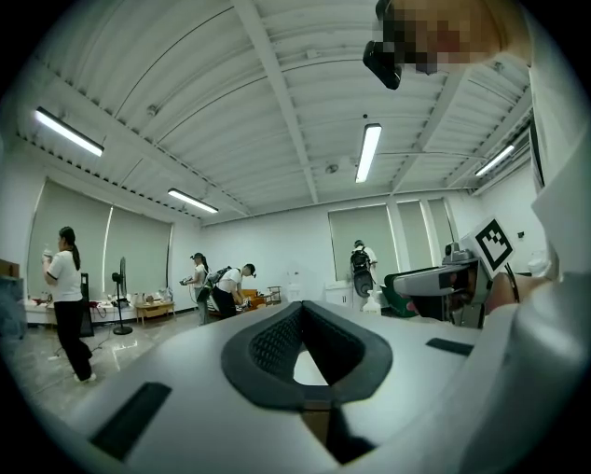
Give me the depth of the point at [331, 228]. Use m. ~3.349 meters
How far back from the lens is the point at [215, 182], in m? ~2.371 meters
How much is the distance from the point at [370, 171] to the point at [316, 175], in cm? ~107.3 centimeters
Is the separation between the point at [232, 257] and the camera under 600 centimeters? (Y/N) Y
